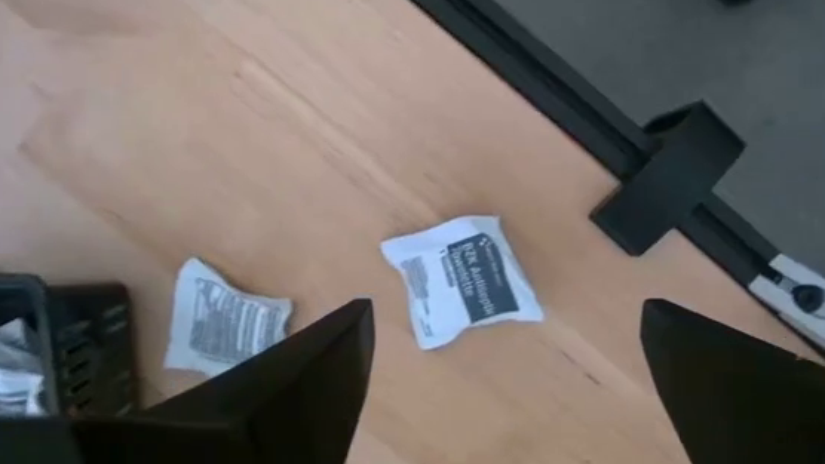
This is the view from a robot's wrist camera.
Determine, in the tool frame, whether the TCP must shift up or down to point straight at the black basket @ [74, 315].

It's down in the gripper's frame.

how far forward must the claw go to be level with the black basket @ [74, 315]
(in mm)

Around 48 mm forward.

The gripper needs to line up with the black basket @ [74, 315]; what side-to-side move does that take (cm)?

Around 14.6 cm to the left.

